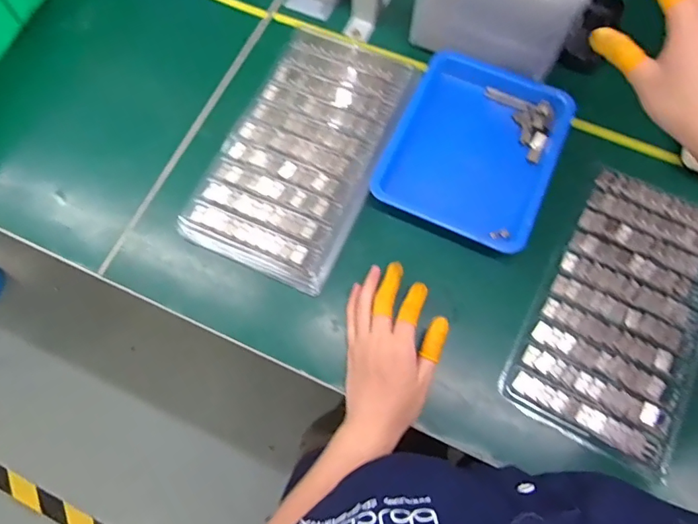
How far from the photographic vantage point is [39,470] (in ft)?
3.728

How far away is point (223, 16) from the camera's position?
733mm

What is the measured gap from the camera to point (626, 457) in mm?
454

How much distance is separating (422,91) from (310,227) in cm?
22.1

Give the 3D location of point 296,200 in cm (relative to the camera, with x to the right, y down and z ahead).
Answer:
(-5.6, -6.5, 51.1)

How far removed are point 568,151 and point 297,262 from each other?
33.4cm

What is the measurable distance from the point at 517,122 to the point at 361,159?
7.77 inches

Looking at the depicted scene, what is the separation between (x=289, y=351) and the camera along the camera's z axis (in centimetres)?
90.1

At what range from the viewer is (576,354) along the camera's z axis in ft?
1.581

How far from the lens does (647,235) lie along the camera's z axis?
0.525m

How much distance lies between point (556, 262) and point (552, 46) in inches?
9.12

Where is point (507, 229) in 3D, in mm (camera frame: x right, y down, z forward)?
(170, -34, 522)

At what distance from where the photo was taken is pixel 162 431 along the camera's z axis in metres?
1.200

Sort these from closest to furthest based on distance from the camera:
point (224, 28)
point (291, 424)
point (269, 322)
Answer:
point (224, 28), point (269, 322), point (291, 424)

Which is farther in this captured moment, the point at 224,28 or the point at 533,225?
the point at 224,28

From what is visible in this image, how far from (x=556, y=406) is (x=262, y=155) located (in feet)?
1.293

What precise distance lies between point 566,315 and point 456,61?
0.319m

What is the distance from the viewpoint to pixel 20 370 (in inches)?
47.55

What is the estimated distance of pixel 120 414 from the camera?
3.916ft

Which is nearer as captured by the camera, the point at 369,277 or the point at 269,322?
the point at 369,277

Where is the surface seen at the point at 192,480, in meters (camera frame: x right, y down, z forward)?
(-0.389, 0.540, 1.183)

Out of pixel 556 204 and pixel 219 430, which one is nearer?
pixel 556 204

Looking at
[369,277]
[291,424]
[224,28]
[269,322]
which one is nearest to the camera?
[369,277]
